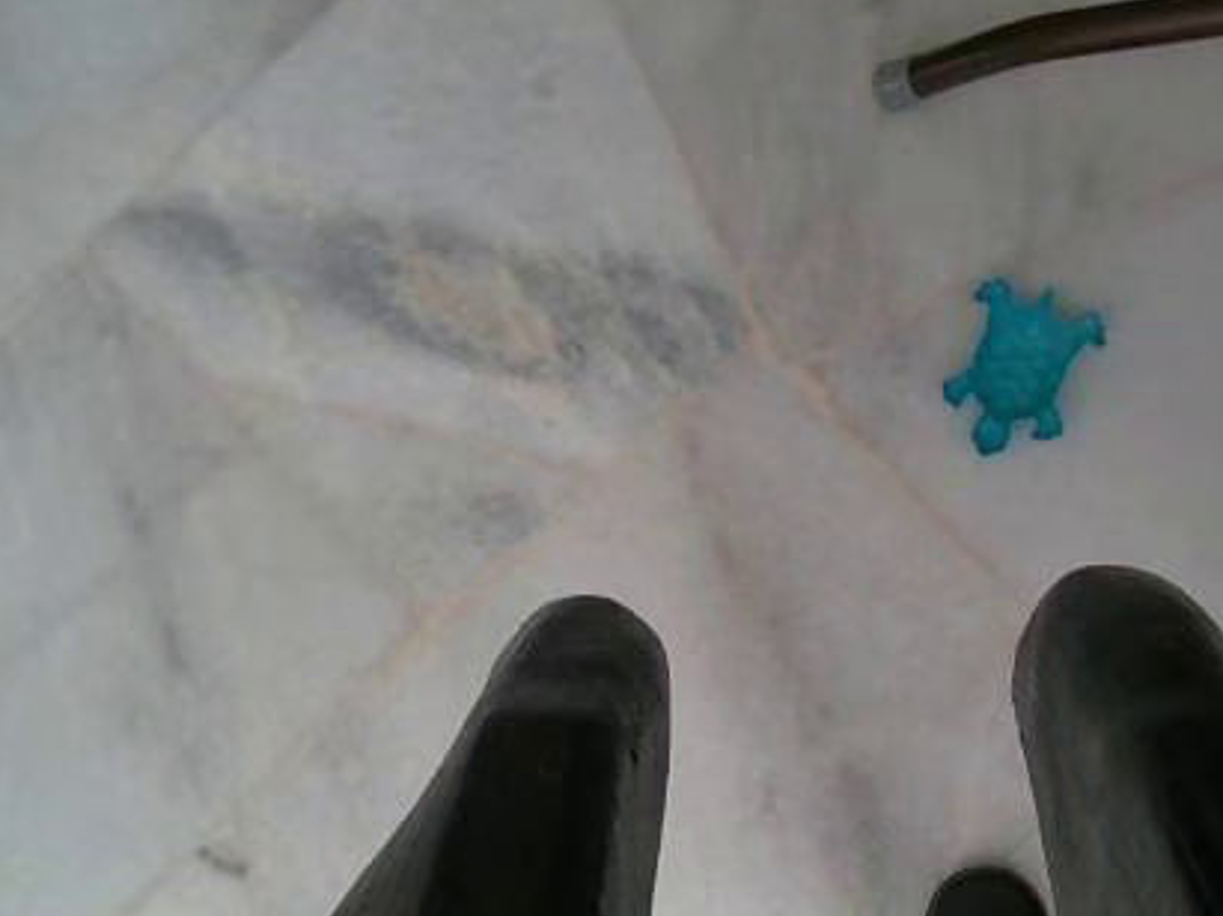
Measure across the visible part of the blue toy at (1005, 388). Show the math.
Real size ≈ 9.5 cm
Edge pixels: (976, 448), (1053, 290)
Size in pixels = √((1053 − 976)² + (448 − 290)²) = 176 px
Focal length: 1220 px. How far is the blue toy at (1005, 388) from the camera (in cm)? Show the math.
Distance = focal length × real size / size in pixels = 1220 × 9.5 / 176 = 65.9 cm
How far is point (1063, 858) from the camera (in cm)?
8.7
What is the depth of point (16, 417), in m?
0.74
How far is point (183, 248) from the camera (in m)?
0.74
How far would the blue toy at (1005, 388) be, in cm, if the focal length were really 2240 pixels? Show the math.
Distance = focal length × real size / size in pixels = 2240 × 9.5 / 176 = 120.9 cm
